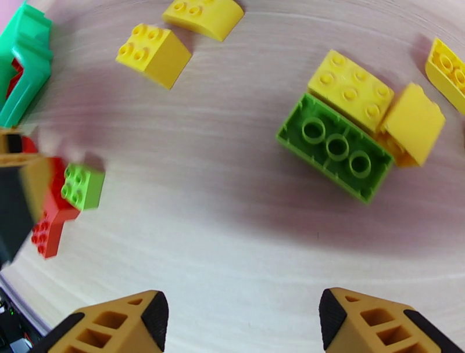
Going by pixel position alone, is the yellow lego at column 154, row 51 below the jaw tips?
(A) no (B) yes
A
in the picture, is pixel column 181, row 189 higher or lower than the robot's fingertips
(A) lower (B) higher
B
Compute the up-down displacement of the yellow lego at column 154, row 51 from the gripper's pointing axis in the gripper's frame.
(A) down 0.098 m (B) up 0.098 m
B
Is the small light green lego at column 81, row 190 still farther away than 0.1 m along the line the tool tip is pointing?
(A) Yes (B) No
B
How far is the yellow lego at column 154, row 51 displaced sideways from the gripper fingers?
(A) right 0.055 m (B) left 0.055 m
B
